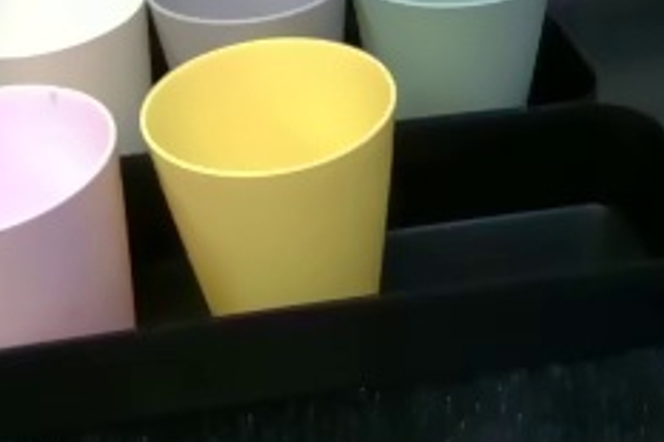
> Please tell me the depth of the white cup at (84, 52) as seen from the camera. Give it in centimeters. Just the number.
32.9
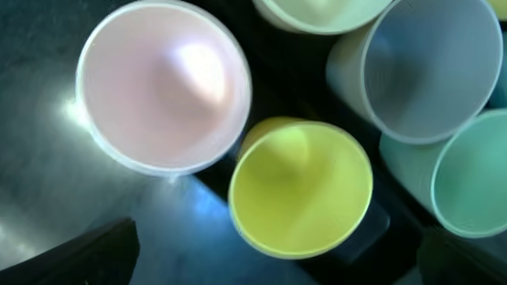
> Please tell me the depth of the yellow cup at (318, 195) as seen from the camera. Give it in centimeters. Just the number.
19.7
